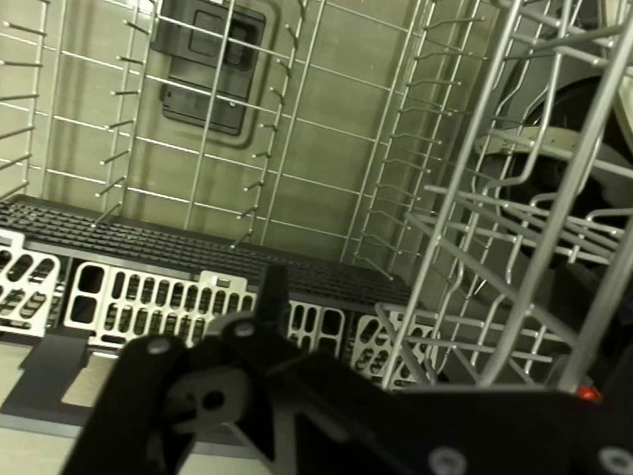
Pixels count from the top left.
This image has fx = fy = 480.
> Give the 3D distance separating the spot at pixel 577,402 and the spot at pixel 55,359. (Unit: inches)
About 15.7 in.
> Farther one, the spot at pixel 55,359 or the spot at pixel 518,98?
The spot at pixel 518,98.
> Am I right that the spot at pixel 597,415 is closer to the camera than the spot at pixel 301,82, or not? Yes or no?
Yes.
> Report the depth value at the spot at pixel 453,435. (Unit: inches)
About 2.9 in.
